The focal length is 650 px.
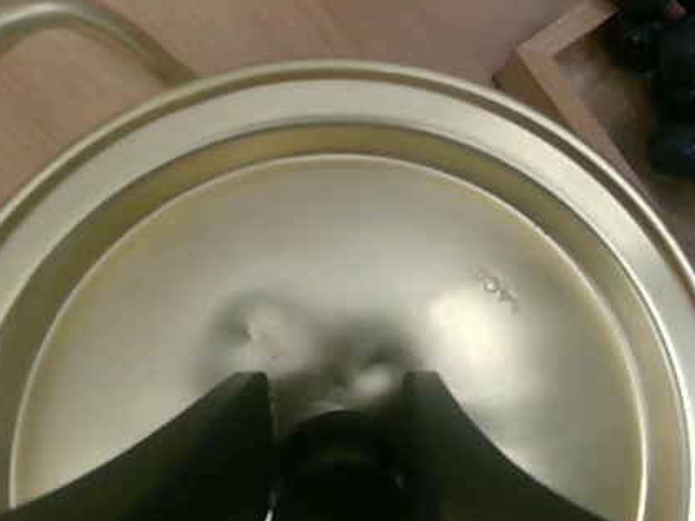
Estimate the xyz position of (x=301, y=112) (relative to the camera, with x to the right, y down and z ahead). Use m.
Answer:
(-0.009, -0.030, 0.131)

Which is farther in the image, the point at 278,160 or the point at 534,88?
the point at 534,88

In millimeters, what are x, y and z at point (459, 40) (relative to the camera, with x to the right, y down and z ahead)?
(37, -73, 208)

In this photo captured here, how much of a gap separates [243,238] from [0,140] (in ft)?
0.363

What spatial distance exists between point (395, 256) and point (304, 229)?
20mm

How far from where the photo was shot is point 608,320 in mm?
137

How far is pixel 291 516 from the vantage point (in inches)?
4.54

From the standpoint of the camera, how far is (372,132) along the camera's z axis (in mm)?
134

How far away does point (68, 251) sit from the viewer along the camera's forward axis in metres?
0.132

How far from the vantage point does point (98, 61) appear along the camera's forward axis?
20.4 cm

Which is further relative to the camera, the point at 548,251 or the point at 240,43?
the point at 240,43

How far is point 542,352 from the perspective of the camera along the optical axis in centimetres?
13.7

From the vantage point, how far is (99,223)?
5.22 inches

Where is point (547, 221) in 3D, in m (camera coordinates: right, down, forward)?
(0.043, -0.008, 0.136)

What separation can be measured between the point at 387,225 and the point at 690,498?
0.293 ft

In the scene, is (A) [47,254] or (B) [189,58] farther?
(B) [189,58]

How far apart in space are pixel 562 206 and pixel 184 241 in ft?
0.263

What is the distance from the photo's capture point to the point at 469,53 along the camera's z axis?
208 mm

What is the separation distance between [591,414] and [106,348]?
0.104m

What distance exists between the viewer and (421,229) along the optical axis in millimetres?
137

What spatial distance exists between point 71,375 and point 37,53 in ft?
0.379
